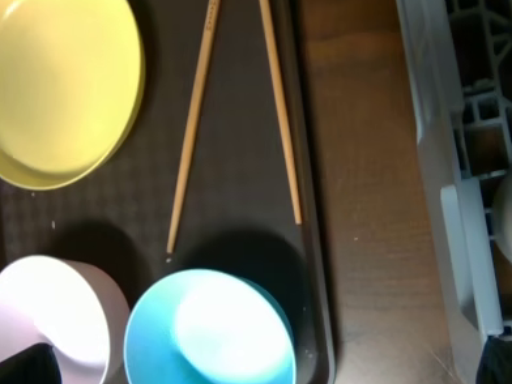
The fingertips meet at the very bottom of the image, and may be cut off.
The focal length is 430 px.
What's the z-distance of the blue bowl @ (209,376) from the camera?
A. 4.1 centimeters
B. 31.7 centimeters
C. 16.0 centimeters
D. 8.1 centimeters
B. 31.7 centimeters
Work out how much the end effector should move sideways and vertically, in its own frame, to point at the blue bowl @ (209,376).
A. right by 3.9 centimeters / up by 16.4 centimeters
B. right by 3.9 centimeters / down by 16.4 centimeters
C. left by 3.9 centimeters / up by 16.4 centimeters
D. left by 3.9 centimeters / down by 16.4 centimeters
D. left by 3.9 centimeters / down by 16.4 centimeters
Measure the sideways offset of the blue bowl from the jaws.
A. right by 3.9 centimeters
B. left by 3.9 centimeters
B. left by 3.9 centimeters
